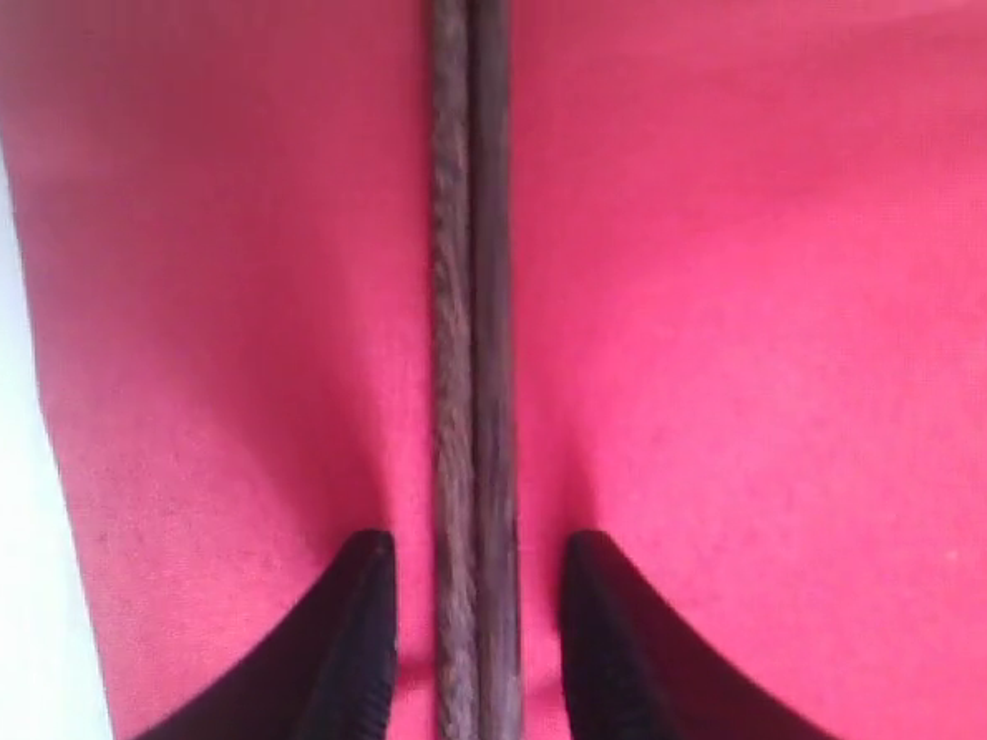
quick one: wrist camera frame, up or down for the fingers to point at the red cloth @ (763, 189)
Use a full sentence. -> In the wrist camera frame, the gripper points at the red cloth by going up.
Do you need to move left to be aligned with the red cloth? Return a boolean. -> false
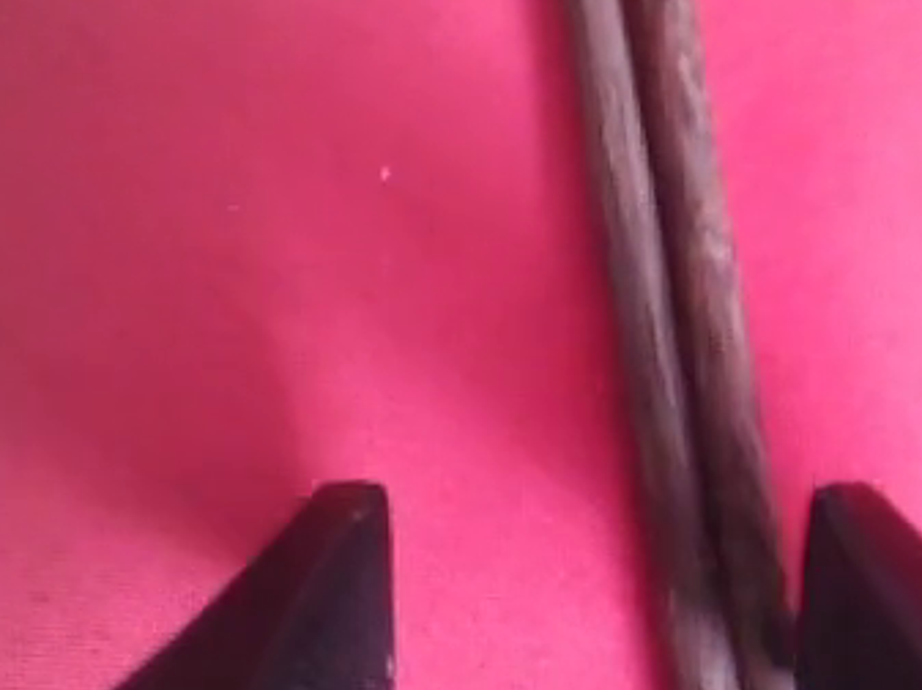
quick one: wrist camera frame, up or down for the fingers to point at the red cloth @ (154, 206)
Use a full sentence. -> In the wrist camera frame, the gripper points at the red cloth by going up.
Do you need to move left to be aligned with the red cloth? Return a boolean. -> true
